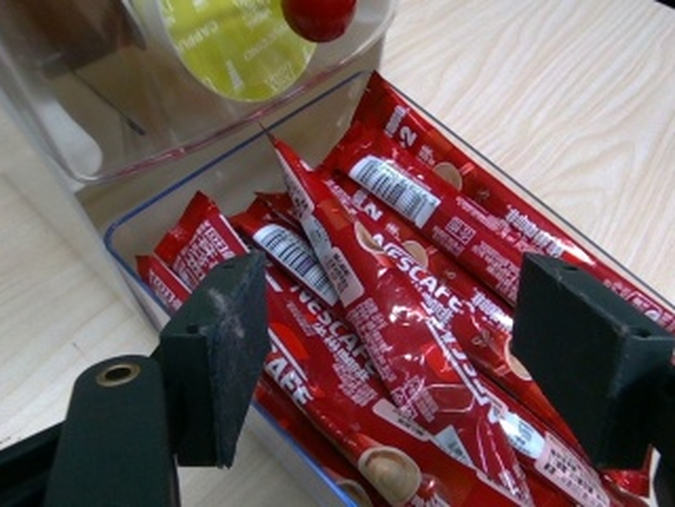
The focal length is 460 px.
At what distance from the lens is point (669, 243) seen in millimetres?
252

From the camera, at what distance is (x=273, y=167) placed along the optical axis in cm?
17.5

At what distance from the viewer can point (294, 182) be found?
14.8cm

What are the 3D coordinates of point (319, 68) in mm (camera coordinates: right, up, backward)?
(-6, 60, -148)

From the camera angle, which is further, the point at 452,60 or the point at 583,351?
the point at 452,60

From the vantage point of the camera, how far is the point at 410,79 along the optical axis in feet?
1.044

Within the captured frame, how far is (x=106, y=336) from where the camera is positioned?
0.656ft

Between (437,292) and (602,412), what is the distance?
0.257 feet

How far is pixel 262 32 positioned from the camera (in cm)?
12.0

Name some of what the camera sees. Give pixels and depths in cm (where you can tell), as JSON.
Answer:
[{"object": "red ball", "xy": [319, 11]}, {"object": "yellow capsule", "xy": [230, 49], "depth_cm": 11.6}, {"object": "sachets", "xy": [384, 307], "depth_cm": 13.2}]

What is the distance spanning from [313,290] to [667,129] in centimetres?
30.5

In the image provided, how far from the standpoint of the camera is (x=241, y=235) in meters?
0.150

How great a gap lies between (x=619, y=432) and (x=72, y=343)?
202 millimetres

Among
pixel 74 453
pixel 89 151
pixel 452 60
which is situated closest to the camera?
pixel 74 453

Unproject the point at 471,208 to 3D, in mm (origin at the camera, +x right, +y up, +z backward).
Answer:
(48, 16, -162)

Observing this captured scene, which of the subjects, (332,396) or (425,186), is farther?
(425,186)

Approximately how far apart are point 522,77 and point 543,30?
0.073 metres

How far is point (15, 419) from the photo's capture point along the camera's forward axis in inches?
7.06
